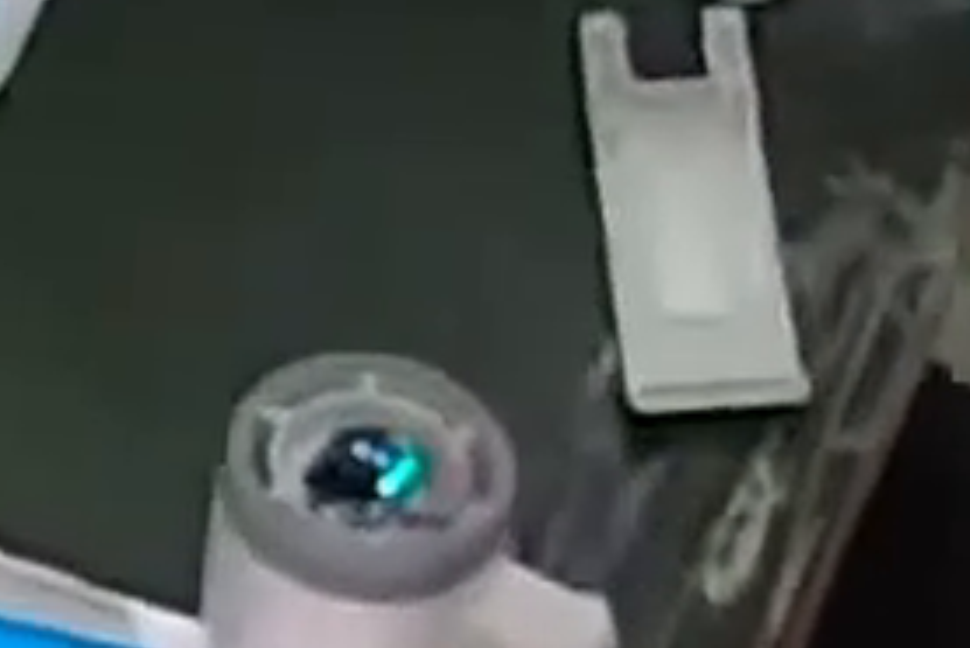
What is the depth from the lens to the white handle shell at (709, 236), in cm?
61.5
